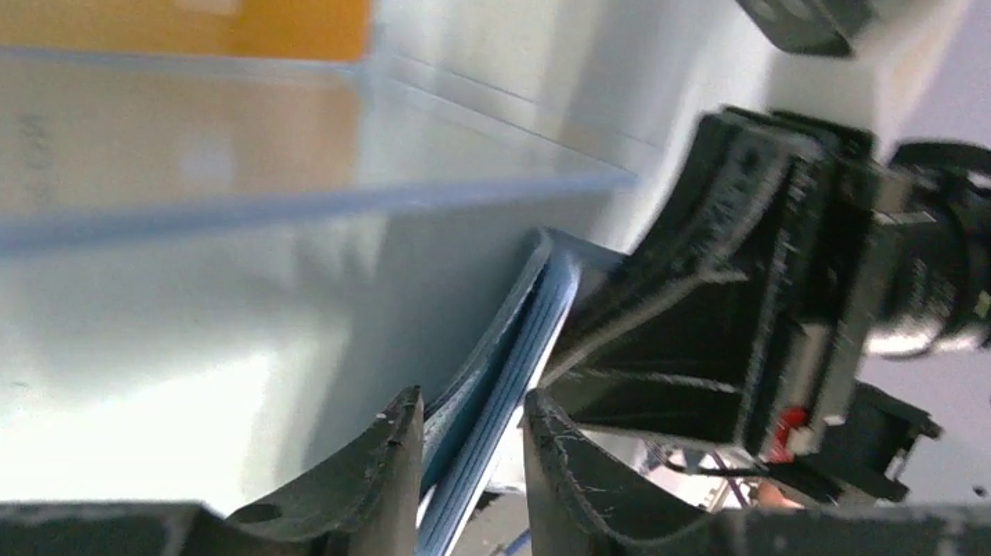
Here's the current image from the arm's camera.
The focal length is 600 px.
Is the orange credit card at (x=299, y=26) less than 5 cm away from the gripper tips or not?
no
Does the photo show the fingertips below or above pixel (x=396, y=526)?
above
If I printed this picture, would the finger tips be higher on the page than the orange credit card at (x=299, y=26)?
no
